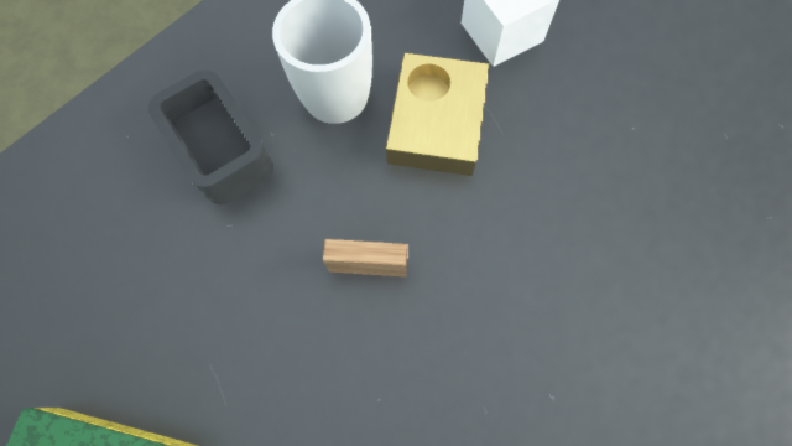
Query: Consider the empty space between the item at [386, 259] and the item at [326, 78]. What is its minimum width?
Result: ~9.4 cm
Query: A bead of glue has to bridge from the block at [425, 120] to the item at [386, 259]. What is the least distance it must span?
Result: ~6.7 cm
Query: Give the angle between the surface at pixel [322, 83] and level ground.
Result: ~89 deg
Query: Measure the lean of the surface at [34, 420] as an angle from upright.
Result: ~90 deg
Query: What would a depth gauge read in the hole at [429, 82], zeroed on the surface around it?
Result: ~1.4 cm
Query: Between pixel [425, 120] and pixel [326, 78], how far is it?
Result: ~7.6 cm
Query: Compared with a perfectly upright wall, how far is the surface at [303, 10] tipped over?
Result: ~0 deg
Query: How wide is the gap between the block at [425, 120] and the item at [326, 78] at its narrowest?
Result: ~2.0 cm
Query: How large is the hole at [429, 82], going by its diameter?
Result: ~3.1 cm
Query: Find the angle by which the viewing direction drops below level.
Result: ~71 deg
